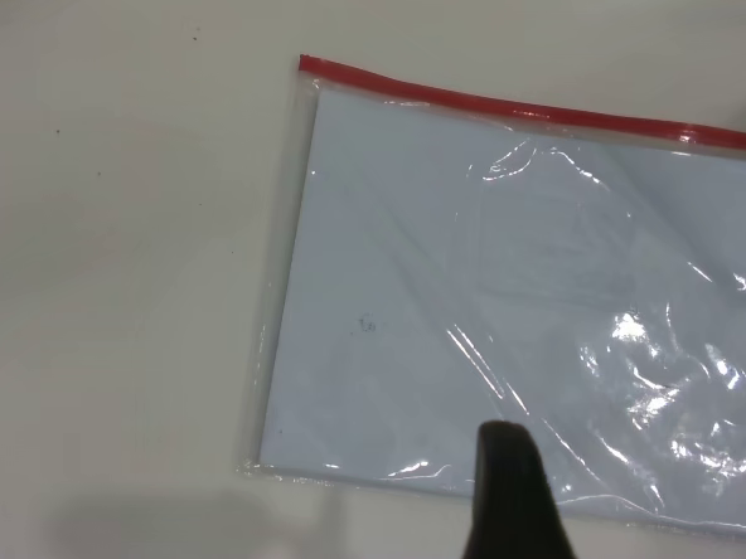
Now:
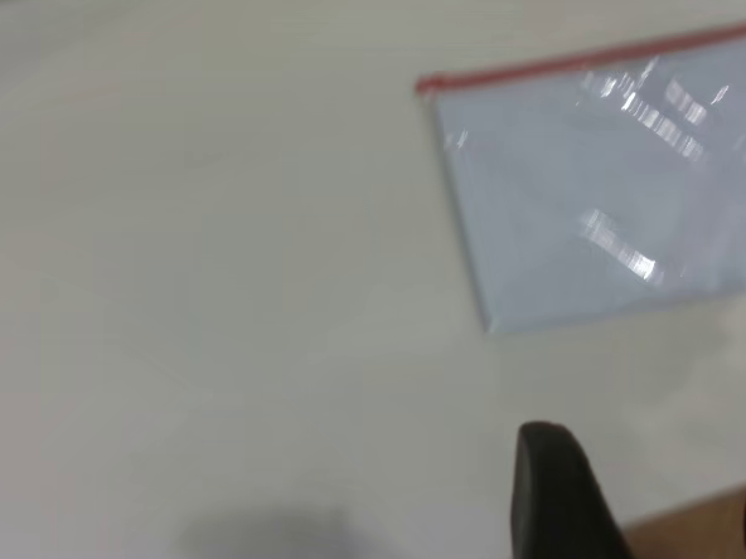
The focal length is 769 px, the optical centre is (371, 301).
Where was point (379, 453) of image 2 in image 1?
out of view
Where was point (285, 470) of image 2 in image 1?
out of view
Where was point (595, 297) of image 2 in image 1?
out of view
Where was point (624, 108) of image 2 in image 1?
out of view
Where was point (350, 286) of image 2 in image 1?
out of view
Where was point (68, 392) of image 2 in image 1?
out of view
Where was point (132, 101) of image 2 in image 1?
out of view
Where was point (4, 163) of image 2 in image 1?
out of view
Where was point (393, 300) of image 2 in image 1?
out of view
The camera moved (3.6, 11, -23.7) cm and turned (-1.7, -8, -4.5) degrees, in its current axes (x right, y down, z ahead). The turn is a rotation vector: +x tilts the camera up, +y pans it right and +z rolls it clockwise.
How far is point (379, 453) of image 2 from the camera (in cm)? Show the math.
Same point in image 1: out of view, so can't triangulate
Depth by eye: about 46.5 cm
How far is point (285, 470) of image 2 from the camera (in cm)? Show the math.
Same point in image 1: out of view, so can't triangulate
Depth by eye: about 46.1 cm
